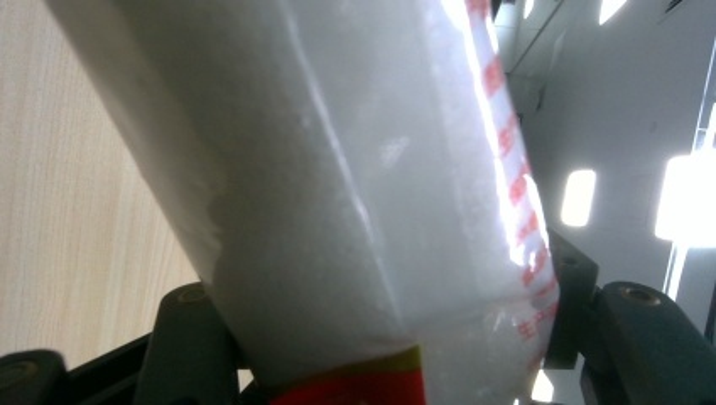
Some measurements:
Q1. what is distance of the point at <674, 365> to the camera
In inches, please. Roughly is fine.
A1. 2

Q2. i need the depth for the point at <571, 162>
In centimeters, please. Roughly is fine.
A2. 289

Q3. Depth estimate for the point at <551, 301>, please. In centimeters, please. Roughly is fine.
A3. 7

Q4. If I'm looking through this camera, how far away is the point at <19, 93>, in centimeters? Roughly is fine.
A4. 16

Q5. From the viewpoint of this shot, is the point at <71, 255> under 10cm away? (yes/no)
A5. No

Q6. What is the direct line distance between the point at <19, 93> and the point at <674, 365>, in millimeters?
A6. 231

